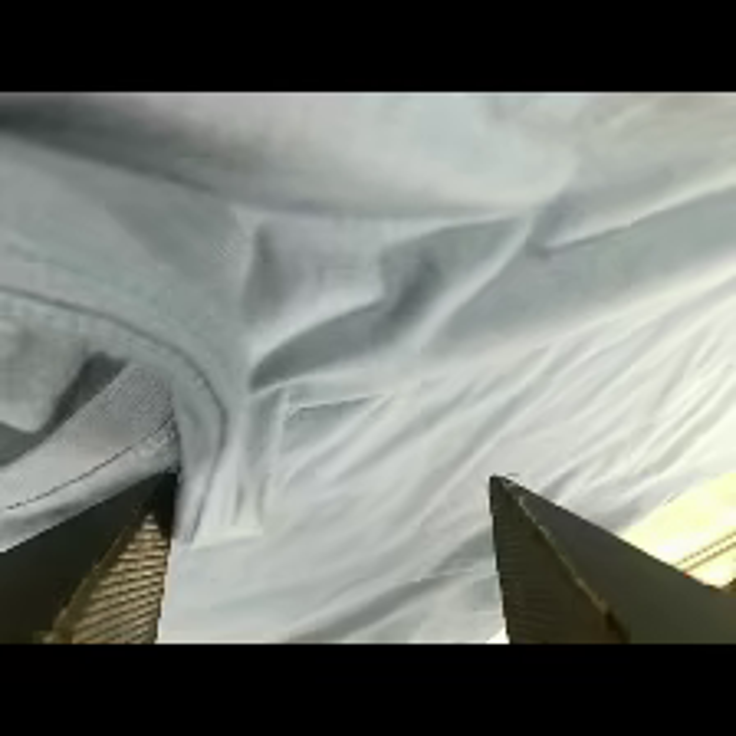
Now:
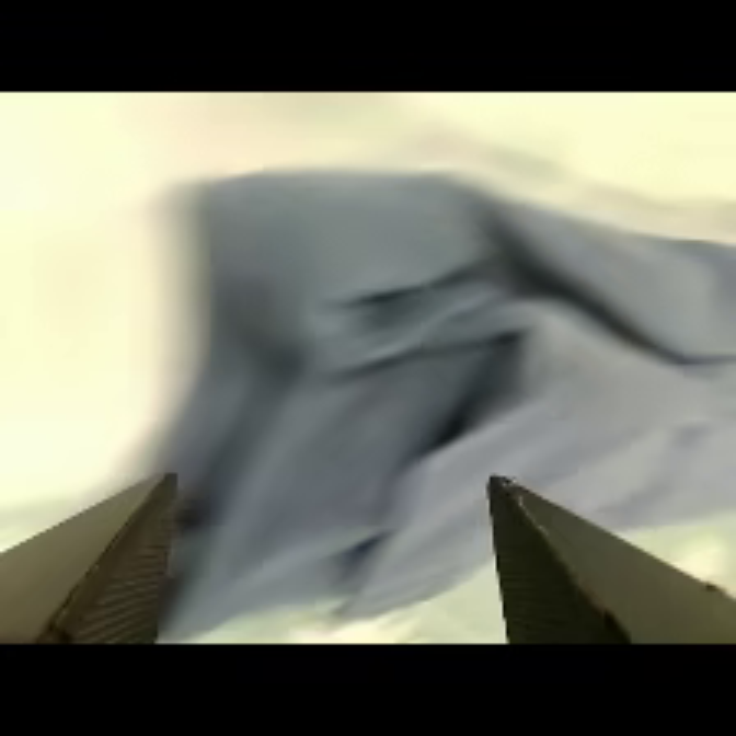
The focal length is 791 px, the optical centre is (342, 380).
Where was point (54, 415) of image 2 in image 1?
out of view
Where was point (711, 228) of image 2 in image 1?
out of view
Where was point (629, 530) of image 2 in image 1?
[704, 311]
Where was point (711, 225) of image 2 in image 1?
out of view
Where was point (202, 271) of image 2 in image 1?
out of view
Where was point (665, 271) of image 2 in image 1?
out of view
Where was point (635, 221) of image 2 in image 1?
out of view
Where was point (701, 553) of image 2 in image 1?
out of view
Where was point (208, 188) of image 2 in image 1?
out of view
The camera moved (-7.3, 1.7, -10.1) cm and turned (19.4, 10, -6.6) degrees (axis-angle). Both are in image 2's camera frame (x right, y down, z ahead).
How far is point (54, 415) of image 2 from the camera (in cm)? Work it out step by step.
Same point in image 1: out of view, so can't triangulate
Estimated depth ~ 21.7 cm
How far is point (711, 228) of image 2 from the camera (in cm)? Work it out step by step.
Same point in image 1: out of view, so can't triangulate
Estimated depth ~ 35.5 cm
